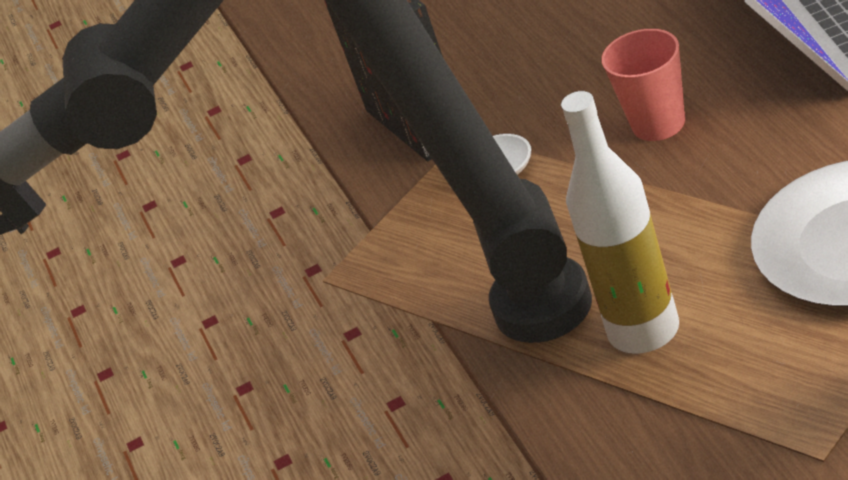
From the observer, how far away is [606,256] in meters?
1.863

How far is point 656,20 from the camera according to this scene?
2379 mm

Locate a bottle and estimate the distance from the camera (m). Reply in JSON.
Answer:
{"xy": [616, 237], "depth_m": 1.846}

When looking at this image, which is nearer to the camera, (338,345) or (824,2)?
(824,2)

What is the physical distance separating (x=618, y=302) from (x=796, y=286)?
0.187m

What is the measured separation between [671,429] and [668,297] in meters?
0.144

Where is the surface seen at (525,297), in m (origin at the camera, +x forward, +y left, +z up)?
(1.986, -0.106, -0.060)

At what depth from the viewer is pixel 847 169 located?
204.4 cm

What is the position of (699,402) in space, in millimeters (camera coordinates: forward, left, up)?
(1873, -271, -160)

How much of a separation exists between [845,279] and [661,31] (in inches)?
15.73

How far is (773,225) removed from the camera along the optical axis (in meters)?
2.014

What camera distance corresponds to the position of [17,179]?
5.830ft

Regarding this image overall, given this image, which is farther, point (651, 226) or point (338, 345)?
point (338, 345)

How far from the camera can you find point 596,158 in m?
1.811

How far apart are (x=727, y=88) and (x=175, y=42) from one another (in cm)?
78.5

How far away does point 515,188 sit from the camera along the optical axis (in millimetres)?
1909

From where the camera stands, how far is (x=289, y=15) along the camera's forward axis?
263.2 cm

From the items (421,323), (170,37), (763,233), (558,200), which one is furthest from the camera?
(421,323)
